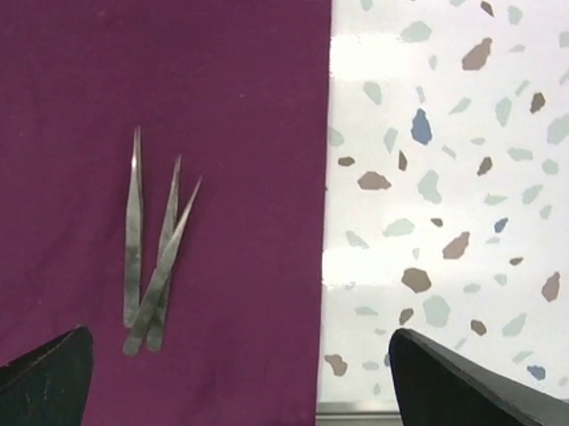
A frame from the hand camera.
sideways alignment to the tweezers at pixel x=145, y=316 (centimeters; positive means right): -6.6
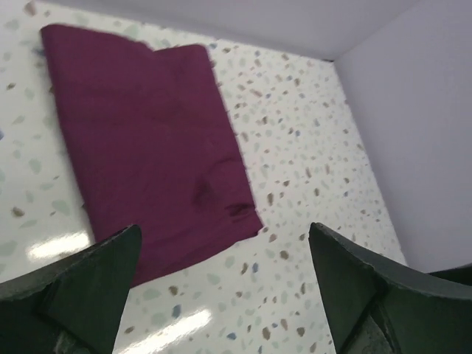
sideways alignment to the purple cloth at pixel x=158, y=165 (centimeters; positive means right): -10.3
